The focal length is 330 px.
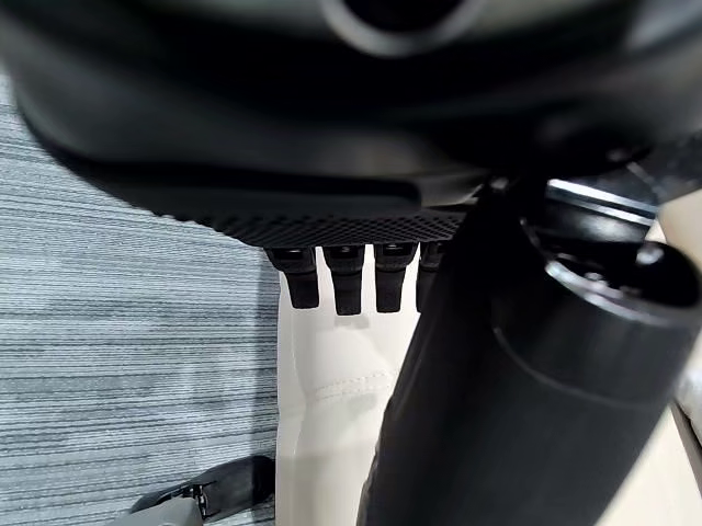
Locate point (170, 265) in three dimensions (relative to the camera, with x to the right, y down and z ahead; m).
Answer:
(-0.356, -0.018, 0.603)

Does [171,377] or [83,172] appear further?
[171,377]

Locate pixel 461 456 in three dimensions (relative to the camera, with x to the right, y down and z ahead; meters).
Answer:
(0.021, 0.040, 0.073)

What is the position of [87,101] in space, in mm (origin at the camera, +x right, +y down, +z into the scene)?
(-44, -28, 52)

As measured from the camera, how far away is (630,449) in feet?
0.202

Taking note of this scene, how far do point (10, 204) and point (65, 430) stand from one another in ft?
1.238

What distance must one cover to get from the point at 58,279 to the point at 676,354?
0.737 m

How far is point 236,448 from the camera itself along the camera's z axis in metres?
0.575

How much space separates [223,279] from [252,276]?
0.175 ft

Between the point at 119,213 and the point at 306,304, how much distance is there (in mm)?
610

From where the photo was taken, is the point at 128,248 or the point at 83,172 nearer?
the point at 83,172

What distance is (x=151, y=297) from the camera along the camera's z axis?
1.907ft

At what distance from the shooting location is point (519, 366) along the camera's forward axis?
61 millimetres

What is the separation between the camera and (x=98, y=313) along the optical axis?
1.802ft

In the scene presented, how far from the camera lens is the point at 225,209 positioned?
0.235 feet

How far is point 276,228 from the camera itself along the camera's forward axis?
0.083 metres

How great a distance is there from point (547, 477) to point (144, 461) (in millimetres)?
655

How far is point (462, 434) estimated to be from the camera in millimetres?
72

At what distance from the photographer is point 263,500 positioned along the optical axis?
549 mm

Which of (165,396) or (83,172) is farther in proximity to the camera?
(165,396)

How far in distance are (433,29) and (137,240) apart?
690 millimetres
